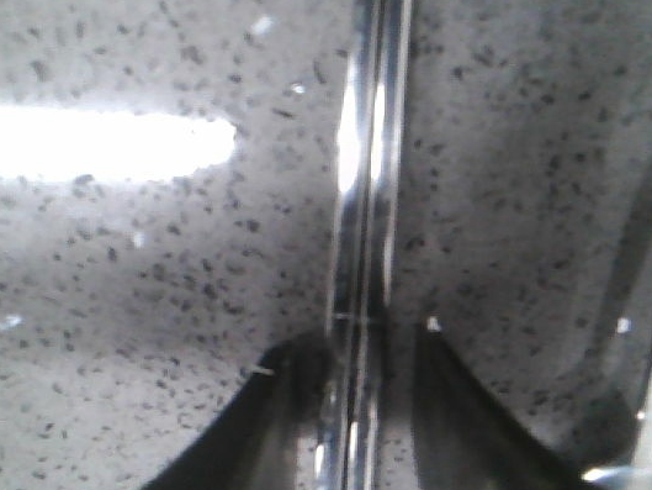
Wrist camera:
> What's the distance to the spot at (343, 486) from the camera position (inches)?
5.4 in
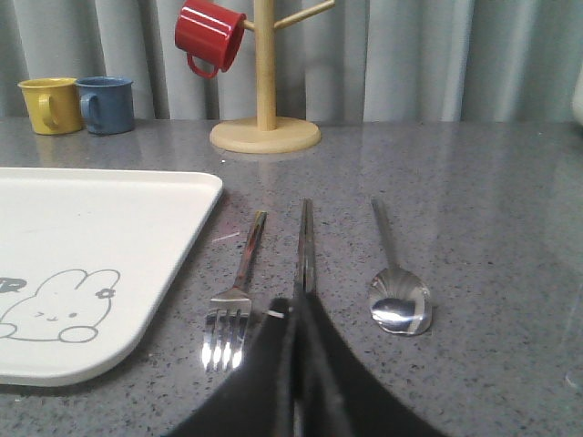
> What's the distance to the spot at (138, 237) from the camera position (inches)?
13.6 in
